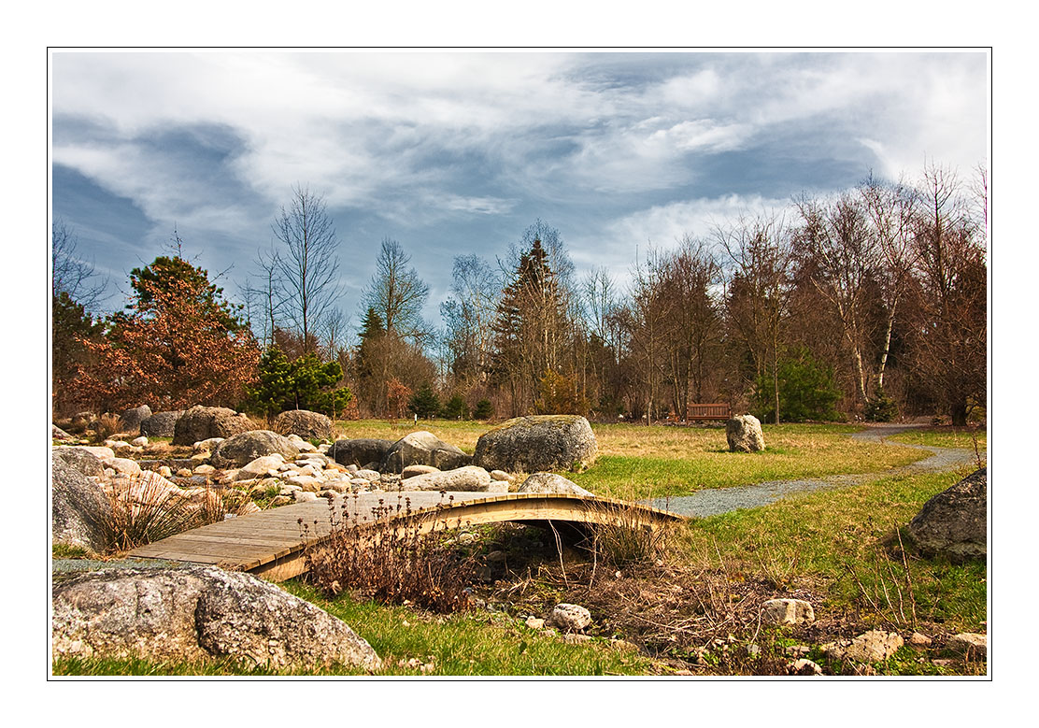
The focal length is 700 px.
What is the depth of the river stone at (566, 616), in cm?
518.8
